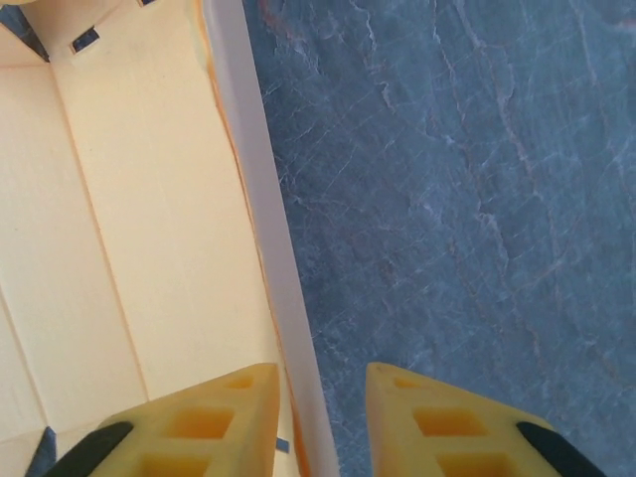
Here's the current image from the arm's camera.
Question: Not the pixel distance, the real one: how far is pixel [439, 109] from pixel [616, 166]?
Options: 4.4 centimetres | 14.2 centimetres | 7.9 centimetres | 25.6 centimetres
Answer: 14.2 centimetres

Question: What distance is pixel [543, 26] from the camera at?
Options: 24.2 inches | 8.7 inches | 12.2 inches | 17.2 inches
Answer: 8.7 inches

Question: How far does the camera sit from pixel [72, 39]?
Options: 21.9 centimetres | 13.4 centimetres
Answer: 13.4 centimetres

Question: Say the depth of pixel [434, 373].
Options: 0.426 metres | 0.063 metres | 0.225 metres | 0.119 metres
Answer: 0.225 metres

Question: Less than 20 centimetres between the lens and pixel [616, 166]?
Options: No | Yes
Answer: No

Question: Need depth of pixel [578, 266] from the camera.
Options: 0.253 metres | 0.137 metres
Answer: 0.253 metres

